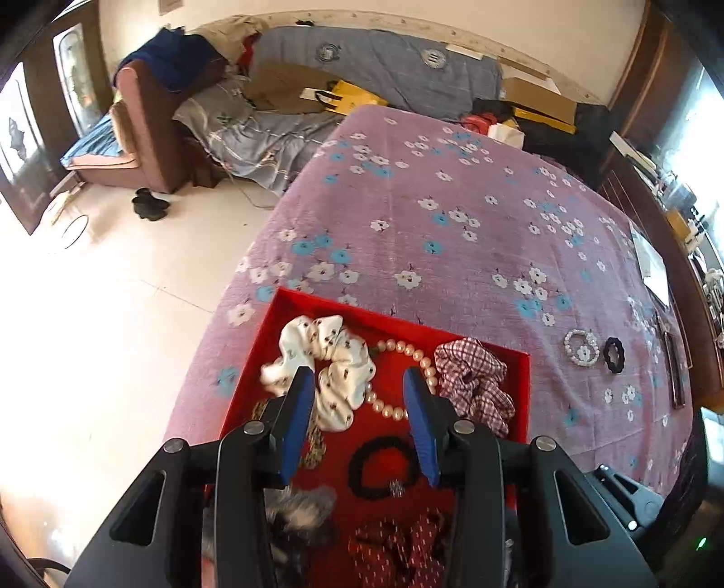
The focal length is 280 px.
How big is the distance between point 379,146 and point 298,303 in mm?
326

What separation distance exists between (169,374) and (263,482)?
1.15 metres

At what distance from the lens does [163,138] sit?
103.5 cm

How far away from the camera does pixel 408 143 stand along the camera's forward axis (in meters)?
0.43

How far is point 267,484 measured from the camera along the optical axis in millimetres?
66

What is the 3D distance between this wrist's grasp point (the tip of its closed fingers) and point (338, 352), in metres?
0.08

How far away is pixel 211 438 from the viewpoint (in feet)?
0.60

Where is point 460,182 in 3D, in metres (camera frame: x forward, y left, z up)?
(0.391, -0.158, 0.188)

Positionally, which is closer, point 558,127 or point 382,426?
point 382,426

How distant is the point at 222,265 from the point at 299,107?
87.7 cm

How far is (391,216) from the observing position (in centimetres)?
33.0

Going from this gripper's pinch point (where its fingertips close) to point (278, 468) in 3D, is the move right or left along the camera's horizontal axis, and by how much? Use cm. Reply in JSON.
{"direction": "left", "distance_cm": 2.3}

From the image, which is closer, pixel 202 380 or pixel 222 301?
pixel 202 380

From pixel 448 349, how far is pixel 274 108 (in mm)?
1491

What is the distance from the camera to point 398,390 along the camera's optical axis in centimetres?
22.5

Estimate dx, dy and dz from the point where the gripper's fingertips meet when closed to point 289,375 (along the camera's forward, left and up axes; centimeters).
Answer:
(5.5, 4.9, -1.6)

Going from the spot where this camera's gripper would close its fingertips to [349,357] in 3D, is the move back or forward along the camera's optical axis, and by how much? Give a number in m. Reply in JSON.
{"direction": "forward", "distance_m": 0.073}

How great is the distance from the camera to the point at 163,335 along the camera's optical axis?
0.98 metres

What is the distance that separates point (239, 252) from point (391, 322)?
1172mm

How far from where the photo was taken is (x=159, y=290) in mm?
1072

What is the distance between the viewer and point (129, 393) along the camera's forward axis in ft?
2.73

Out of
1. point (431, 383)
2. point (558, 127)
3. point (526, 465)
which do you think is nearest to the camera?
point (526, 465)

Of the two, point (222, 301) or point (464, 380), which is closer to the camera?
point (464, 380)

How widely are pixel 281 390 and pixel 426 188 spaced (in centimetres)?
32.6

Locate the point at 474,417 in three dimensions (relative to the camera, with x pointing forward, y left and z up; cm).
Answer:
(19.8, -9.2, -9.3)

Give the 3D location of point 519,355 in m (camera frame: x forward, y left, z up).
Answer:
(0.222, -0.146, -0.049)

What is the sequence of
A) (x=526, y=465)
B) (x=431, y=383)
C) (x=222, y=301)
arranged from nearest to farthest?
(x=526, y=465) → (x=431, y=383) → (x=222, y=301)
